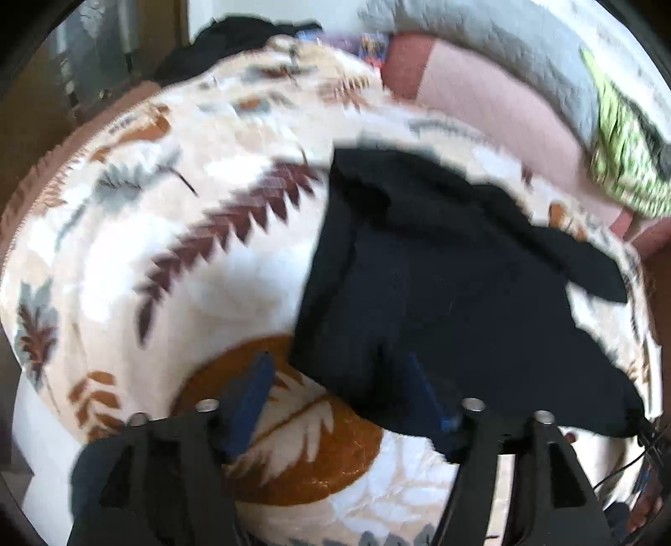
- I'm checking: the surface at <358, 486> further than 10 inches from the camera? Answer yes or no.
- no
- How far is the soft black cloth pants at <441, 286> from me, looking through this camera, in inches? Reply in plain English.
- 6.9 inches from the camera.
- Please identify which of the surface at <411, 237> and the surface at <166, 98> is nearest the camera. Reply in plain English.
- The closer one is the surface at <411, 237>.
